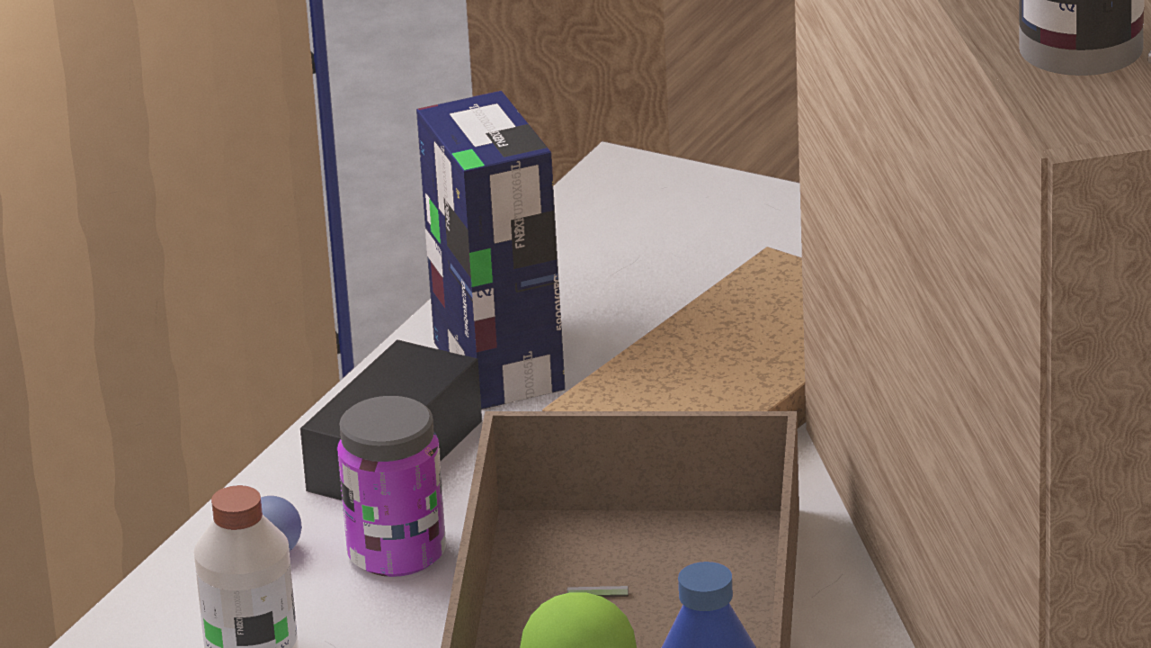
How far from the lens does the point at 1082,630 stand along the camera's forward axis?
7.874 ft

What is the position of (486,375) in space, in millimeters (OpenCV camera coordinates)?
(-60, 35, 2966)

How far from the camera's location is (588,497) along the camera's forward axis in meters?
2.85

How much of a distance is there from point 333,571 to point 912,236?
48.1 cm

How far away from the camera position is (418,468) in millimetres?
2767

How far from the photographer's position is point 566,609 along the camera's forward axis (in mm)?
2625

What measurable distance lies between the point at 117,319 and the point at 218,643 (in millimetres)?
593

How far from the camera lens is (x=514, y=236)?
292.3 cm

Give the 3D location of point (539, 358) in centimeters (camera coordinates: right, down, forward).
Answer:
(-2.4, 2.3, 297.5)

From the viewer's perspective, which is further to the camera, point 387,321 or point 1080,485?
point 387,321

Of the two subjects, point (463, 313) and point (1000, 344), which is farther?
point (463, 313)

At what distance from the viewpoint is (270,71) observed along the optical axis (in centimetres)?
336.9

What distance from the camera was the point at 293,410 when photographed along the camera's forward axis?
11.513ft

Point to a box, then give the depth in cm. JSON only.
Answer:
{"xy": [492, 245], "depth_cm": 292.0}

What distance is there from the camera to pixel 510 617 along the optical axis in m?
2.75

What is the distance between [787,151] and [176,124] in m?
1.33

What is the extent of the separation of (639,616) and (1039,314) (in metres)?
0.52

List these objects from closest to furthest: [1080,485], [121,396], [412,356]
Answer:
[1080,485] < [412,356] < [121,396]
